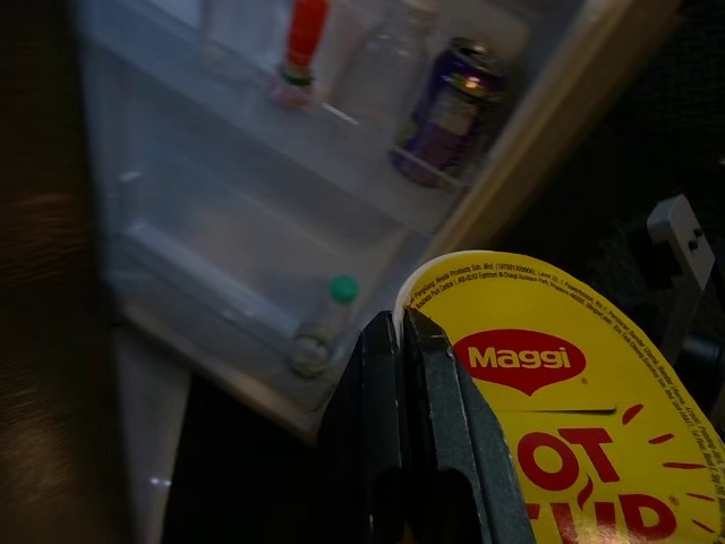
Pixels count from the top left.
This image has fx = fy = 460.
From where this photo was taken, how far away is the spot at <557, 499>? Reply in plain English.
That's 4.3 inches.

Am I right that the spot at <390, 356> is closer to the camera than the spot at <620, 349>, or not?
yes

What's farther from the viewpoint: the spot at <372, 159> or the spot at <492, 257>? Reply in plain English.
My answer is the spot at <372, 159>.

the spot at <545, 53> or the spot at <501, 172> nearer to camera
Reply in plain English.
It's the spot at <545, 53>.

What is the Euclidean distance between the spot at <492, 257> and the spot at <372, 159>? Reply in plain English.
Around 11.1 inches, point to point.

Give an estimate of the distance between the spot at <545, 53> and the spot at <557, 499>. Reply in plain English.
I'd say 12.5 inches.

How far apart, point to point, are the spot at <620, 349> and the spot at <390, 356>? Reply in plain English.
It's about 3.7 inches.

